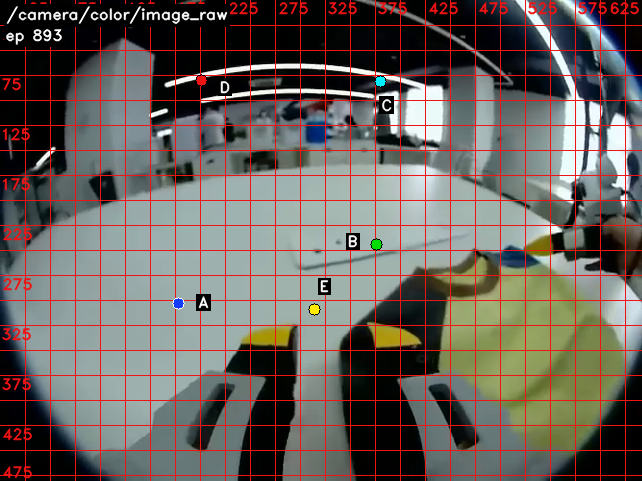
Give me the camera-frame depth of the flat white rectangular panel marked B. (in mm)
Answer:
290 millimetres.
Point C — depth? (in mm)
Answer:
5074 millimetres.
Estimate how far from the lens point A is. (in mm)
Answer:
177 millimetres.
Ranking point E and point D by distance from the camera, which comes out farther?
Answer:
Point D.
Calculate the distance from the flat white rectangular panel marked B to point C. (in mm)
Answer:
6854 millimetres.
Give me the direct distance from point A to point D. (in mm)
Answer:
6198 millimetres.
